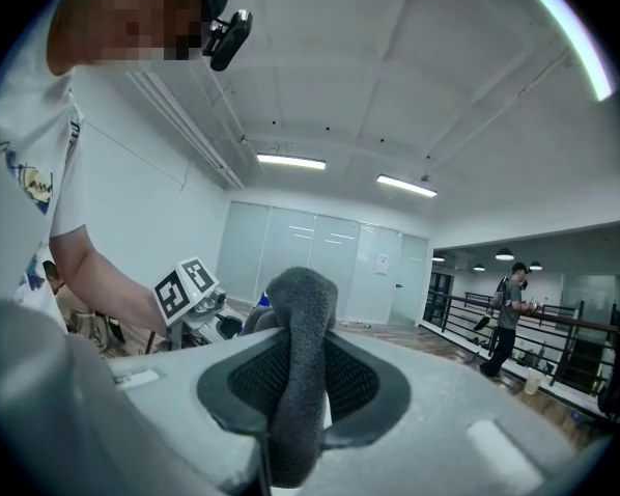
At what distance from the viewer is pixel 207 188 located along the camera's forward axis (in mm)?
2952

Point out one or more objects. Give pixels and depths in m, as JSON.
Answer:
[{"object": "grey cloth", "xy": [302, 347], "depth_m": 0.094}]

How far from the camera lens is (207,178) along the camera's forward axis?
288.7 centimetres

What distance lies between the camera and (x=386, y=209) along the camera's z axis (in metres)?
3.661

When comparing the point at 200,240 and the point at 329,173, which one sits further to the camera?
the point at 329,173

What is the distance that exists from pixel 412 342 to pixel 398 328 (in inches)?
31.90

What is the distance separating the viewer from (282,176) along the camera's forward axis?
12.032ft

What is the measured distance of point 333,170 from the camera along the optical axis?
11.992ft

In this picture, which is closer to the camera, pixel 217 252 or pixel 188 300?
pixel 188 300

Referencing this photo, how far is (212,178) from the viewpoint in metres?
3.016

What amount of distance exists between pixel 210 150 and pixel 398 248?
14.537ft

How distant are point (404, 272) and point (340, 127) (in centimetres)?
353.0

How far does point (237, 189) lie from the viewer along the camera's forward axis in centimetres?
363.2

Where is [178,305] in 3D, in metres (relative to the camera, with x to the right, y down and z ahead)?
(-0.178, 0.078, 0.168)

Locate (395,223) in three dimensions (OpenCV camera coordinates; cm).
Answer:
(214.4, -61.5, 363.5)

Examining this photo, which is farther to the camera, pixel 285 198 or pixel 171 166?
pixel 285 198

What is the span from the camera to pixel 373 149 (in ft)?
8.866

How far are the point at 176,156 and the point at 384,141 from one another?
3831 mm
